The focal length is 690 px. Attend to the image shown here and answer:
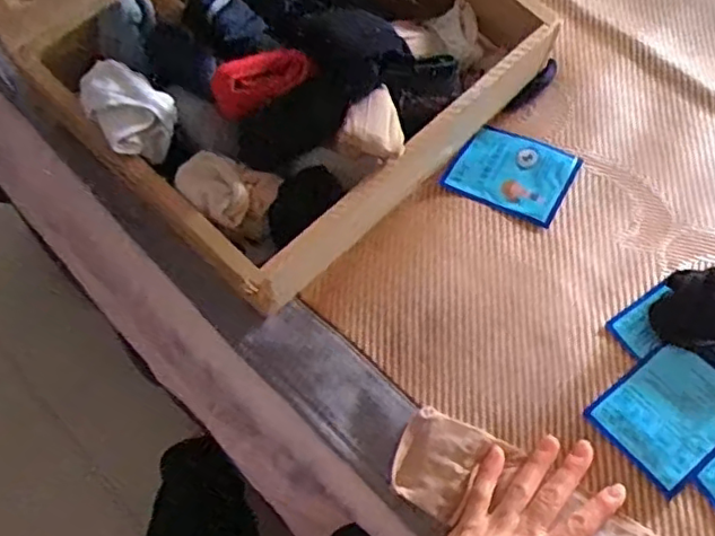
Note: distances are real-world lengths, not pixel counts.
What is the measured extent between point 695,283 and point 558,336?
0.119m

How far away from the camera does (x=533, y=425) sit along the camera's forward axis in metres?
0.518

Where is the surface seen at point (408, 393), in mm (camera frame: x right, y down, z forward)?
(42, 101, 544)

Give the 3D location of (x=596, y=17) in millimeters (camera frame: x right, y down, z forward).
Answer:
(255, -265, 722)

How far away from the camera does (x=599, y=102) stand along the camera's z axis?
2.195 ft

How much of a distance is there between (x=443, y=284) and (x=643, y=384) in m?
0.183

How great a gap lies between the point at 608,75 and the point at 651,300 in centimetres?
26.1

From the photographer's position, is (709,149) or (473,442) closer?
(473,442)

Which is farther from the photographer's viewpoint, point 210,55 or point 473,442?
point 210,55

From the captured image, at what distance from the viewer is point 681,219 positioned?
1.952ft

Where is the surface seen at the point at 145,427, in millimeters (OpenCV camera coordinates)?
(-316, 241, 1059)

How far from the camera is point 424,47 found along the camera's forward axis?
24.14 inches

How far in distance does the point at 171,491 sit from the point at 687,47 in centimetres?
75.8

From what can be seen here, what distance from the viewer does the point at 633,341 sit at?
1.765ft

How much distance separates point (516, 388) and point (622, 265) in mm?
151

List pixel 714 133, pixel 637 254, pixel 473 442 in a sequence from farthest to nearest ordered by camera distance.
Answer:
pixel 714 133 > pixel 637 254 > pixel 473 442

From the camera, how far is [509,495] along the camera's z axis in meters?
0.490

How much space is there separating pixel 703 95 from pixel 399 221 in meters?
0.337

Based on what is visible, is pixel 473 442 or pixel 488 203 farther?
pixel 488 203

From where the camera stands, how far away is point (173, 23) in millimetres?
627

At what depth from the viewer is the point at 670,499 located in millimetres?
473

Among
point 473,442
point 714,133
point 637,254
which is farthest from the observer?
point 714,133

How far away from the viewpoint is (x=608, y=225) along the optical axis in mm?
597
